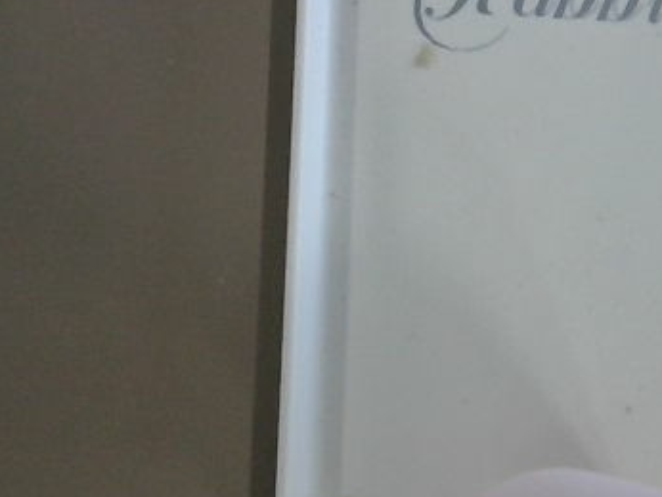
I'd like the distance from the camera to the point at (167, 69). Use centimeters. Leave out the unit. 22.2
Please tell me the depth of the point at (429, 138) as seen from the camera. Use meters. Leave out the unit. 0.221
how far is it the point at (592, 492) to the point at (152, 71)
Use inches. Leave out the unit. 5.8
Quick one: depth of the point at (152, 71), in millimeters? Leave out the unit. 221
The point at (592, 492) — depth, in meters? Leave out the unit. 0.209
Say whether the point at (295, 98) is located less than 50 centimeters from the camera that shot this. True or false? True
